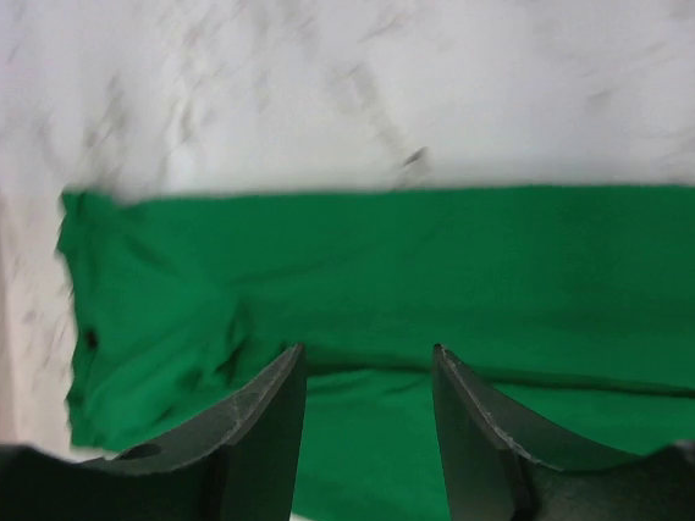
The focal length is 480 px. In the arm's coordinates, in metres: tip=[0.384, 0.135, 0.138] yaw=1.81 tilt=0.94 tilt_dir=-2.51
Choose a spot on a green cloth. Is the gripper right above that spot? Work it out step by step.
Green cloth: at (551, 286)
Where the gripper would land: (473, 327)
Error right in the picture ≈ 0.039 m
Error up in the picture ≈ 0.022 m
Picture right, in the arm's axes = (cos(yaw), sin(yaw)) = (cos(1.81), sin(1.81)) = (-0.237, 0.972)
Picture up, in the arm's axes = (-sin(yaw), cos(yaw)) = (-0.972, -0.237)
Move = error right · picture right + error up · picture up = 0.039 · (-0.237, 0.972) + 0.022 · (-0.972, -0.237) = (-0.031, 0.033) m
Target = tip + move = (0.384, 0.135) + (-0.031, 0.033) = (0.353, 0.168) m
Distance to move = √((-0.031)² + 0.033²) = 0.045 m
Lined up (within 0.02 m)? 0.045 ≥ 0.02, so no
